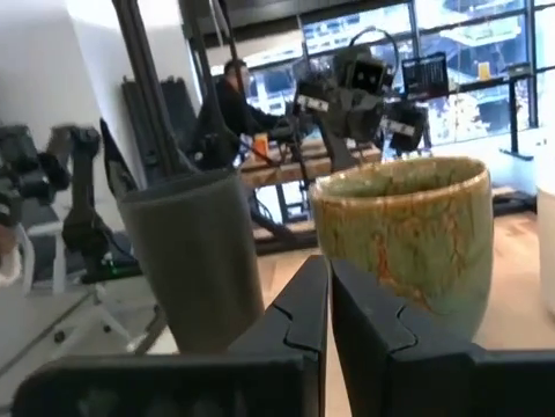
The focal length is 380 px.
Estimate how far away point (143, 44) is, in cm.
72.0
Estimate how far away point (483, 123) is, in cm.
458.9
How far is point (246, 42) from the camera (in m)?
4.778
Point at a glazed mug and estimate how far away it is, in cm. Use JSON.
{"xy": [402, 210], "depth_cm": 17.3}
